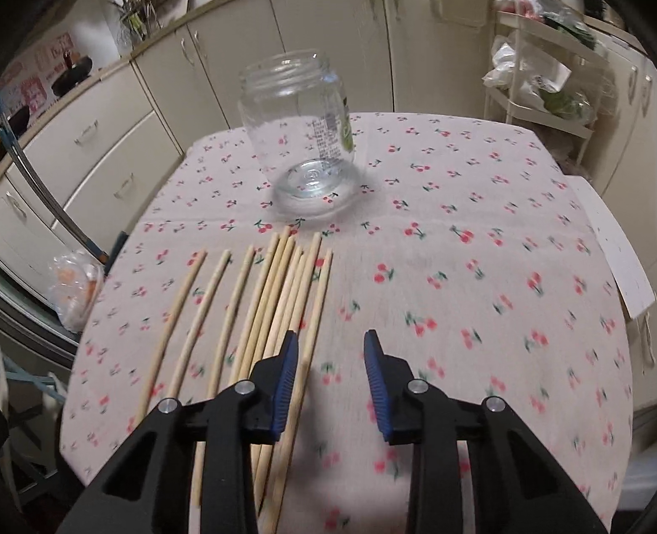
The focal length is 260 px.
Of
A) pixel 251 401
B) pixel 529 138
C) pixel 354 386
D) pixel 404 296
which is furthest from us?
pixel 529 138

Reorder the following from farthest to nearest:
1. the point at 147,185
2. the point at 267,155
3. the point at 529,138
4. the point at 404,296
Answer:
the point at 147,185 → the point at 529,138 → the point at 267,155 → the point at 404,296

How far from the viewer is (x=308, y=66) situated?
135 mm

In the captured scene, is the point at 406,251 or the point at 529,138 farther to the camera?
the point at 529,138

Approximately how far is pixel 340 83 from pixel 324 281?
0.147 m

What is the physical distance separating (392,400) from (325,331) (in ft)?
0.275

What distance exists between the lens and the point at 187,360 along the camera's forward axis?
0.153 metres

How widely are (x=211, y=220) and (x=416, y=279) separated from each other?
7.54 inches

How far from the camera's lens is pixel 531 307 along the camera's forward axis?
0.130 meters

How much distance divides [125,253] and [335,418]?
281 mm

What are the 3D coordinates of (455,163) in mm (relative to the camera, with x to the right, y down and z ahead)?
(123, -102, 216)

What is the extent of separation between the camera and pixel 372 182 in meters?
0.220

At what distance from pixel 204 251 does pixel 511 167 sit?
12.18 inches

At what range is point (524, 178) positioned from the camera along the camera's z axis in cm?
19.2

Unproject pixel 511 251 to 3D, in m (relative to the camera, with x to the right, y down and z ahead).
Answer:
(0.135, -0.013, 0.156)

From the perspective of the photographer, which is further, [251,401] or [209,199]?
[209,199]

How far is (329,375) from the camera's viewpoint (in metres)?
0.135

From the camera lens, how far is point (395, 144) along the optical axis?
0.812 feet

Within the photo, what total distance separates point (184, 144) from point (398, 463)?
5.071ft

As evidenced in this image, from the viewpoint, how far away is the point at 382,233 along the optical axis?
0.185m

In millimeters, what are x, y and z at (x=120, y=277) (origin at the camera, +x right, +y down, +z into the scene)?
(-227, 9, 214)

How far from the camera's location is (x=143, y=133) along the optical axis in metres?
0.898

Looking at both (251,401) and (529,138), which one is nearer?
(251,401)
